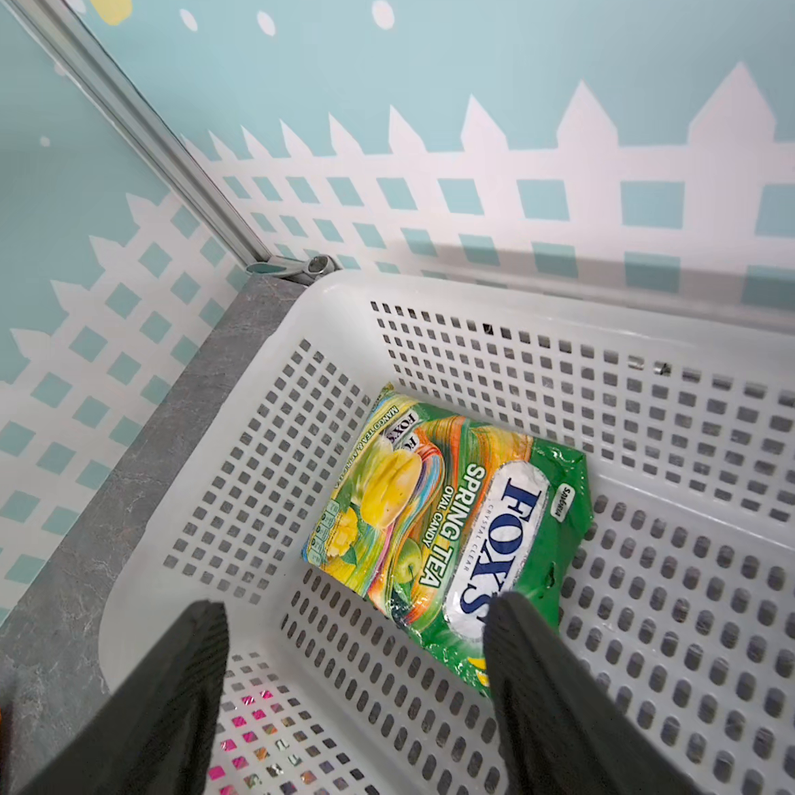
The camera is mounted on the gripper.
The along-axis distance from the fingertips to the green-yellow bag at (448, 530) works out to 15 centimeters.
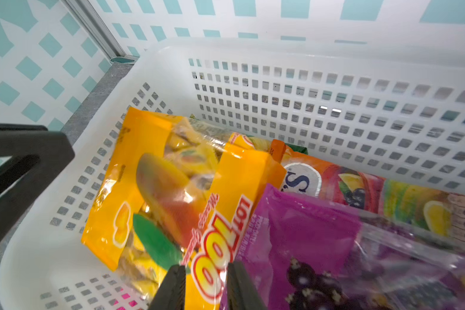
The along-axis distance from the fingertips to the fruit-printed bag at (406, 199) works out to 7 centimeters.
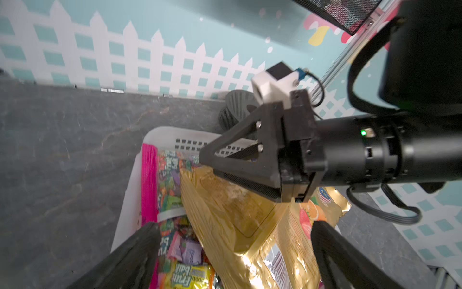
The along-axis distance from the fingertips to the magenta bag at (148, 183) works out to 10 centimeters.
